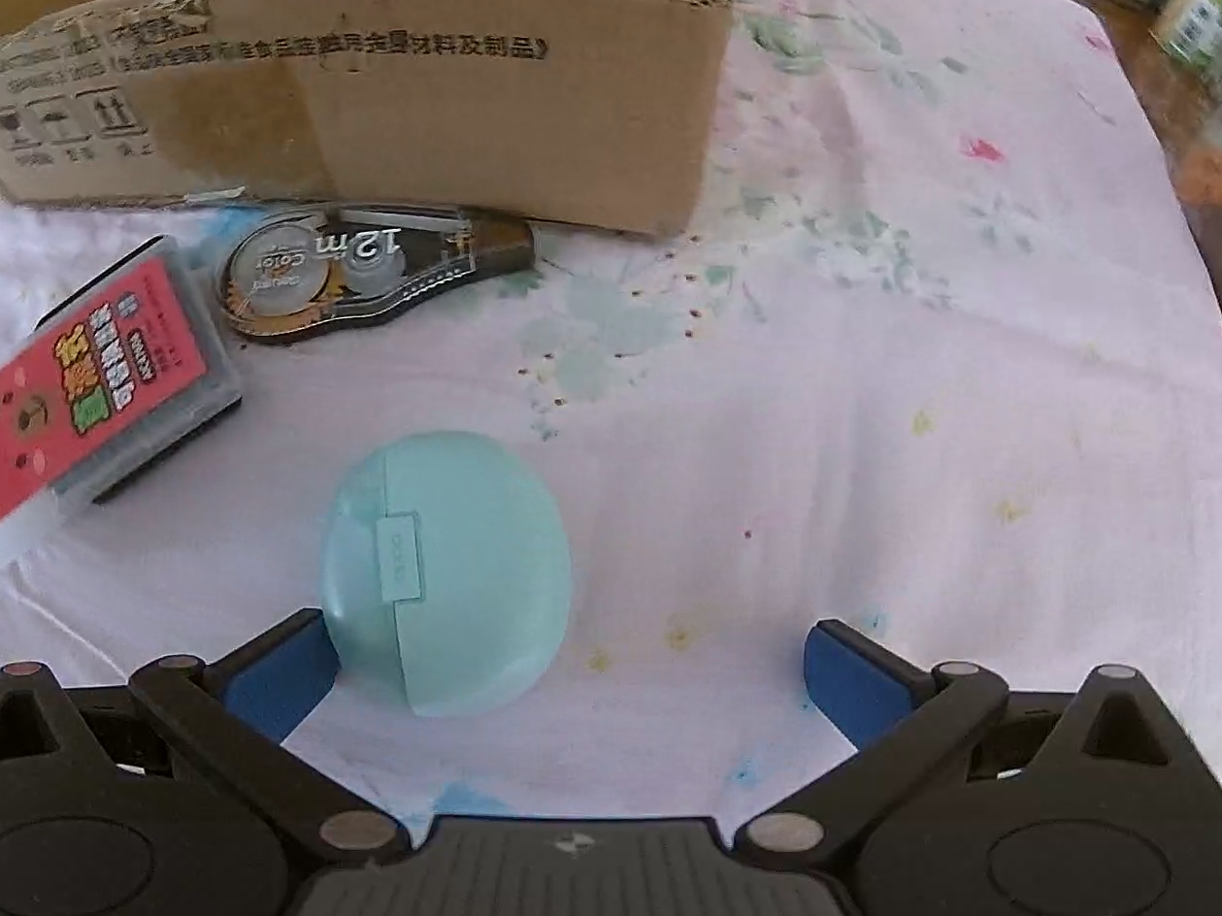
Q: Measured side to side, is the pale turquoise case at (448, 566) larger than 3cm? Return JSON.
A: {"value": true}
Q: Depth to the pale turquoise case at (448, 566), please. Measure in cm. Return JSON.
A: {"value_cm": 13.4}
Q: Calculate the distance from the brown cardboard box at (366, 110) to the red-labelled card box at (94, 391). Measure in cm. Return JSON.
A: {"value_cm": 9.6}
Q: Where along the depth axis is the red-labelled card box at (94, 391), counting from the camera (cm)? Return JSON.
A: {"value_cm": 15.0}
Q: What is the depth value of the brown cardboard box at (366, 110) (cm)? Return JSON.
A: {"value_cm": 15.3}
